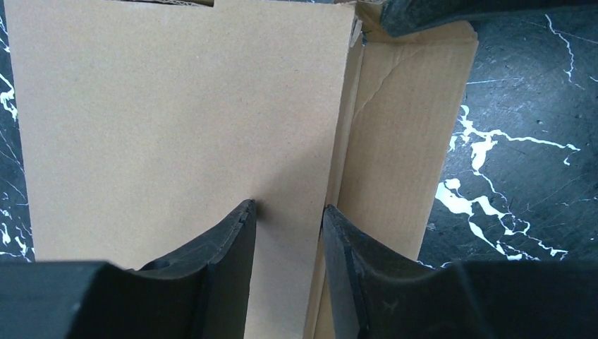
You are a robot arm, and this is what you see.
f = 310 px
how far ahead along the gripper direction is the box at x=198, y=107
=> 3.1 cm ahead.
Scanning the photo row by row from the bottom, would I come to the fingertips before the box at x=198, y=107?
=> Yes.
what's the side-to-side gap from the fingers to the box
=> That's 4.2 cm left.
